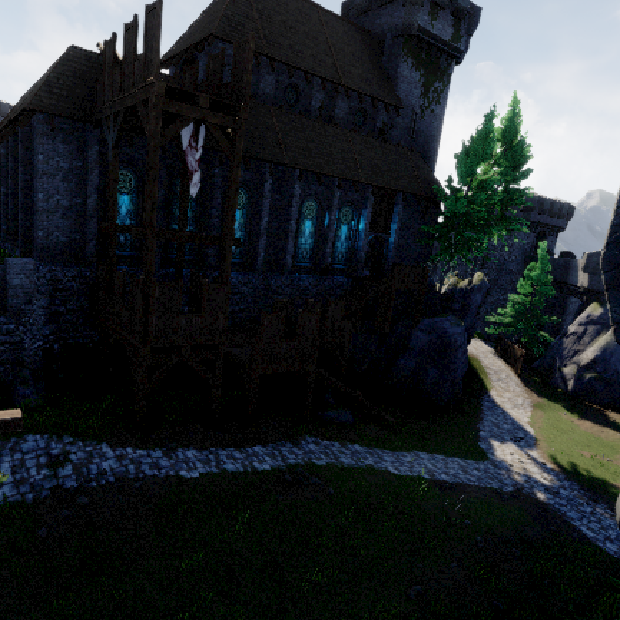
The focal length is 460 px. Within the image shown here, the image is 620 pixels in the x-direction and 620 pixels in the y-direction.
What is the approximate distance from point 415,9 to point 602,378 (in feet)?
99.5

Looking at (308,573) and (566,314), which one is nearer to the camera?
(308,573)

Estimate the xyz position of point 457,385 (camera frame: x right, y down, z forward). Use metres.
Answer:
(9.93, 5.32, 32.49)

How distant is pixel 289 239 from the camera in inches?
1032

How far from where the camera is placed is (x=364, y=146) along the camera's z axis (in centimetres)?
3055

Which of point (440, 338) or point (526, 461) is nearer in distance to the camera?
point (526, 461)

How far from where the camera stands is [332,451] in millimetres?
18962

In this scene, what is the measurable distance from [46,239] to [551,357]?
43.1 meters

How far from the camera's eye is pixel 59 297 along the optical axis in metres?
18.3

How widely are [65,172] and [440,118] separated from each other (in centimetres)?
2963

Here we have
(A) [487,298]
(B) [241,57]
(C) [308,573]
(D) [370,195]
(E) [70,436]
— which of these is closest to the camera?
(C) [308,573]

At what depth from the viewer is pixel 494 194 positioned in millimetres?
30702

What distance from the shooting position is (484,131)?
31.1 m

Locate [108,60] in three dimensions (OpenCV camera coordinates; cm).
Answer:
(-741, -902, 1644)

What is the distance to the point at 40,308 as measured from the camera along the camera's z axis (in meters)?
17.6

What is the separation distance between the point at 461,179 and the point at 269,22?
49.7 feet

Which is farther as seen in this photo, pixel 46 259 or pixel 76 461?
pixel 46 259

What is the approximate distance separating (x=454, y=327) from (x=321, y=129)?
49.0 ft

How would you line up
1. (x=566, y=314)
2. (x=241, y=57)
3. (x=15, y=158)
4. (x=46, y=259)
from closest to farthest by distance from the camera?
(x=241, y=57)
(x=46, y=259)
(x=15, y=158)
(x=566, y=314)

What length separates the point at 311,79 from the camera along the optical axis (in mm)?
29211

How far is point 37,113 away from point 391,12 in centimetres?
2678

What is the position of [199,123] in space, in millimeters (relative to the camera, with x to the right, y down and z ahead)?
(-4269, -7013, 17388)

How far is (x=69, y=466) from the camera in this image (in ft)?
41.0
